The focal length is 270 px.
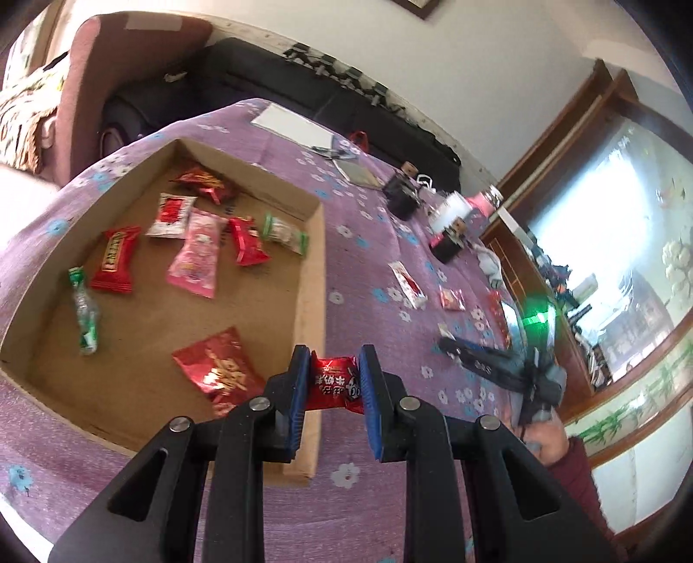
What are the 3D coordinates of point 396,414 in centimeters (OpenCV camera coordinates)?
(2.0, 4.0, 7.4)

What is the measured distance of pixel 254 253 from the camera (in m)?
0.24

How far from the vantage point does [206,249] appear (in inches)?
8.00

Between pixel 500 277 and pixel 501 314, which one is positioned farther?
pixel 500 277

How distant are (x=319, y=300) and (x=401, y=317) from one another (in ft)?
0.49

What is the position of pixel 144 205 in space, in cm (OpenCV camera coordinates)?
(-18.5, -7.7, 20.6)

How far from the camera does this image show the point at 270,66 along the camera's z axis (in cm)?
108.7

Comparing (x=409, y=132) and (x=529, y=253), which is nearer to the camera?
(x=529, y=253)

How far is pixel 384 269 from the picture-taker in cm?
37.4

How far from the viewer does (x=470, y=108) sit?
136.2 centimetres

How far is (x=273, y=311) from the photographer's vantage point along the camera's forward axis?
227 millimetres

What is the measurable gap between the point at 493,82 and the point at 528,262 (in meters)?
1.29

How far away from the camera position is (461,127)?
1.47 metres

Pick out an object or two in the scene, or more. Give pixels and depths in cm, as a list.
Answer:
- dark sofa (260, 69): 108.1 cm
- shallow cardboard box (312, 277): 24.9 cm
- red snack packet (334, 383): 10.9 cm

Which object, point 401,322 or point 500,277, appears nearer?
point 401,322

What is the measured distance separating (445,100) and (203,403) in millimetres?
1955

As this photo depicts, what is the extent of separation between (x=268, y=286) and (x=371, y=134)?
1.44m

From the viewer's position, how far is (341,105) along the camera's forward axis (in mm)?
1249
